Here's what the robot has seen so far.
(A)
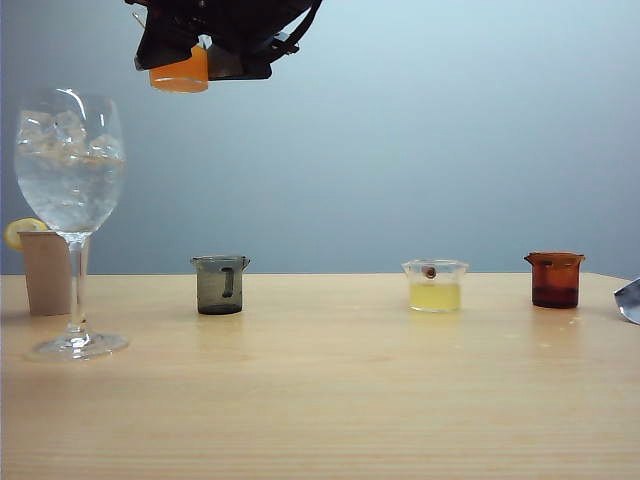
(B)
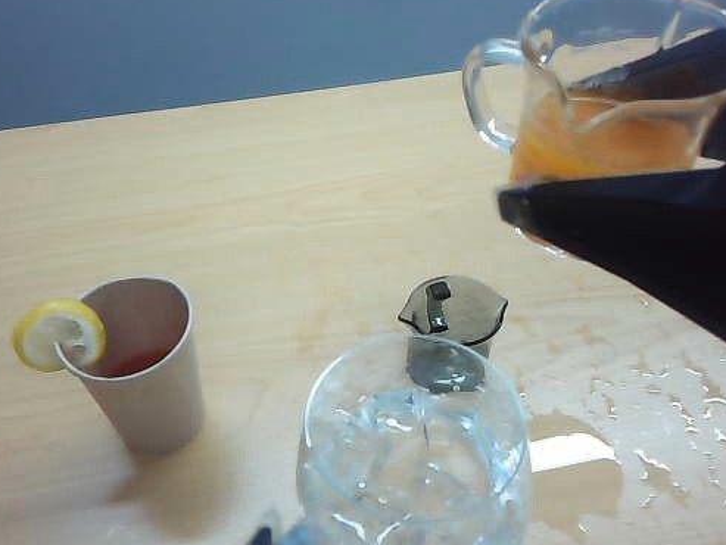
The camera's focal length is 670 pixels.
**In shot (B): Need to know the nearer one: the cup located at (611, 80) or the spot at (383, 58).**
the cup located at (611, 80)

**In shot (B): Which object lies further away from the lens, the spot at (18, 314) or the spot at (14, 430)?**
the spot at (18, 314)

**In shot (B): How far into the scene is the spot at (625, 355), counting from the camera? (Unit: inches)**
18.2 inches

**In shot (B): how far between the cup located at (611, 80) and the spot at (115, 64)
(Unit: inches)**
70.2 inches

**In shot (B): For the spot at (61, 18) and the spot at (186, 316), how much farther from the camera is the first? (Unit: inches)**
50.3 inches

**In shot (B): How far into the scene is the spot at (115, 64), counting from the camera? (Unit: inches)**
68.9 inches

